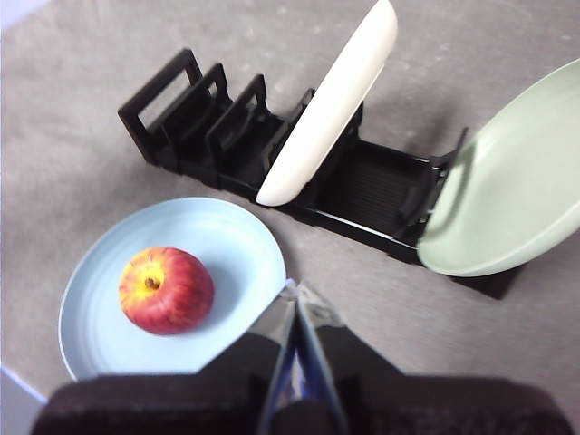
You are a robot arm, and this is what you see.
Query: How far does the camera sit from the plate @ (231, 249)?
(A) 0.266 meters (B) 0.398 meters
Result: (B)
Query: Ignore everything else; how wide is the apple @ (168, 290)?
(A) 0.073 meters (B) 0.122 meters (C) 0.043 meters
Result: (A)
Query: How much distance lies between the apple @ (168, 290) and the plate @ (231, 249), point to point?
(A) 0.100 meters (B) 0.046 meters
Result: (A)
